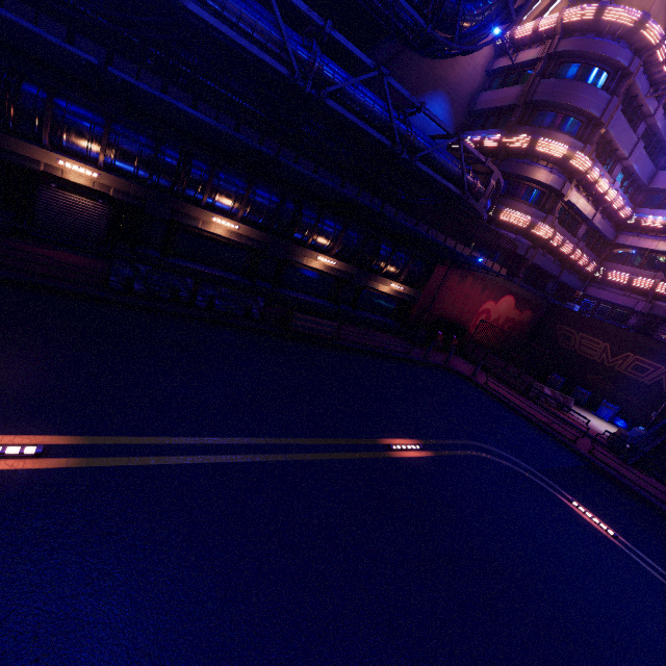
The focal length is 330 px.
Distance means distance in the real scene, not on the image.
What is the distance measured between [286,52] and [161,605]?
581 inches

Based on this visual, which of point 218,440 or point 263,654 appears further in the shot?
point 218,440

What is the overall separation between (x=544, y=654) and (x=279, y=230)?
1554 cm

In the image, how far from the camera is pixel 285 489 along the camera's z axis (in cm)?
584

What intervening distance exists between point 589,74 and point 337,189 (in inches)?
905

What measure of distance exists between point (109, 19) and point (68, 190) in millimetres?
5754

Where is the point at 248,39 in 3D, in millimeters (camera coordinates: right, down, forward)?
(-2973, -10304, 11672)

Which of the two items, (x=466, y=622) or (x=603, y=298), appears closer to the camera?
(x=466, y=622)

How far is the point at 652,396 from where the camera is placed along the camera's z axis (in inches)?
850

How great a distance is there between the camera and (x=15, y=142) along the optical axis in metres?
10.3

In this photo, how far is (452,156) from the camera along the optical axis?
1733 cm

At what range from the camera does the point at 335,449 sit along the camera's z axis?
24.8ft

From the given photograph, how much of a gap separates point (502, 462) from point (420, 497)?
15.4ft

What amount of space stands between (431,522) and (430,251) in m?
15.5

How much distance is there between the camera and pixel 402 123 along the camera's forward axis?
14477 mm

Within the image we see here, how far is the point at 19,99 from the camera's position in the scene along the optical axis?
33.3 ft

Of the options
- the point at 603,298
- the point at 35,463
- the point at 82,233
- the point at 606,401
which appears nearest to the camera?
the point at 35,463

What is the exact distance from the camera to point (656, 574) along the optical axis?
7895 mm

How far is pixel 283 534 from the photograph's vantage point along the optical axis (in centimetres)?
500

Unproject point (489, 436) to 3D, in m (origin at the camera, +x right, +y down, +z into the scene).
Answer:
(5.61, 3.71, 11.94)

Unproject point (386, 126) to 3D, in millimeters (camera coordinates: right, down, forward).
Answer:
(2258, -8704, 14031)

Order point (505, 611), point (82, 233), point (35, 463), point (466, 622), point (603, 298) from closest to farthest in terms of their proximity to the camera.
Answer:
point (35, 463) → point (466, 622) → point (505, 611) → point (82, 233) → point (603, 298)

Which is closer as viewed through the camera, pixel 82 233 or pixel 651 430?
pixel 82 233
